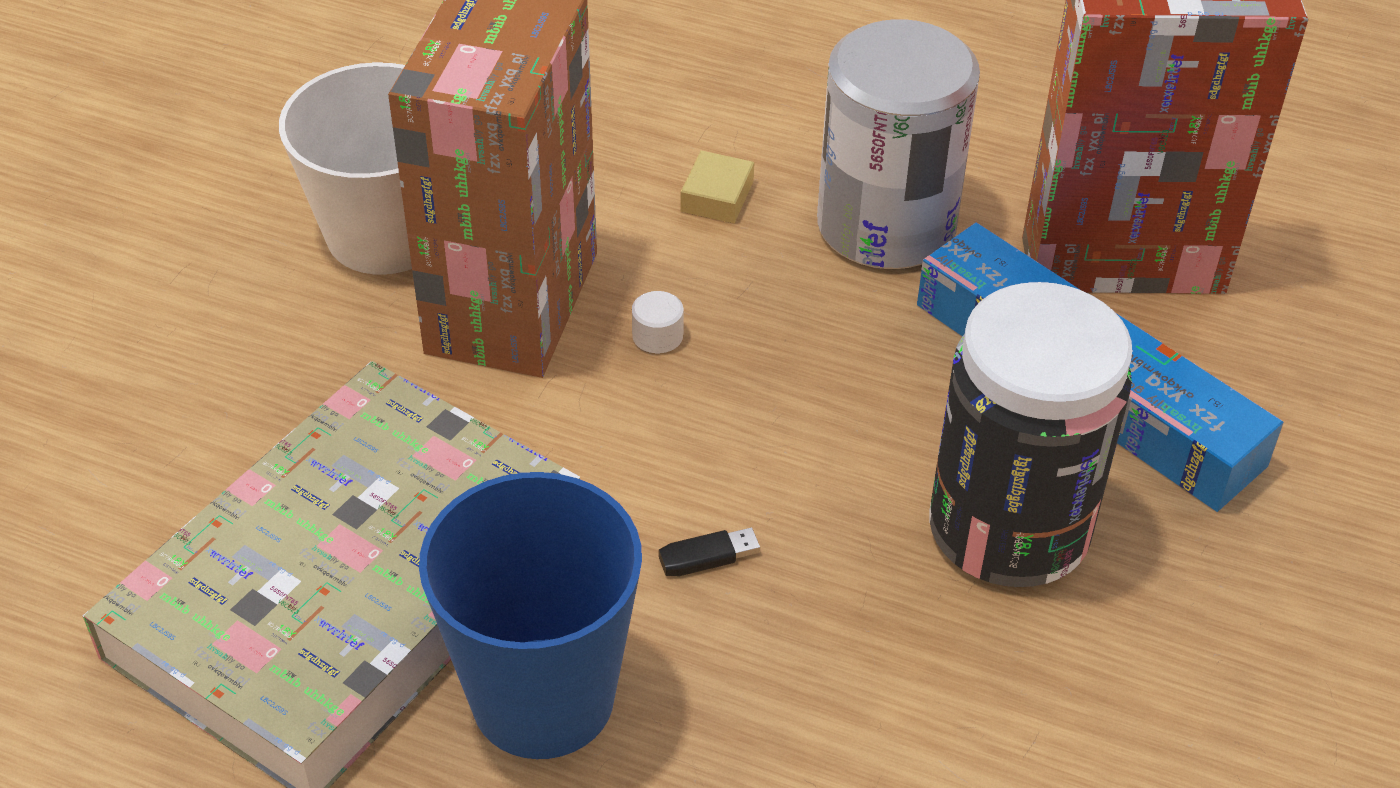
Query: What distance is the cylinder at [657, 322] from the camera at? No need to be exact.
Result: Roughly 94 cm.
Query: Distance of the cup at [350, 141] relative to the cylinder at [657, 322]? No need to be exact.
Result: Roughly 20 cm.
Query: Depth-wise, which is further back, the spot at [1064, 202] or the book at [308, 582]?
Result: The spot at [1064, 202].
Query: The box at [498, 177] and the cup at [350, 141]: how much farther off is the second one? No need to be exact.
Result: Roughly 15 cm.
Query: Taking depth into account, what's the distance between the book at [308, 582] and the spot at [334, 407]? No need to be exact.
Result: Roughly 10 cm.
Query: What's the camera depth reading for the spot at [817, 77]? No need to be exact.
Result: Roughly 110 cm.
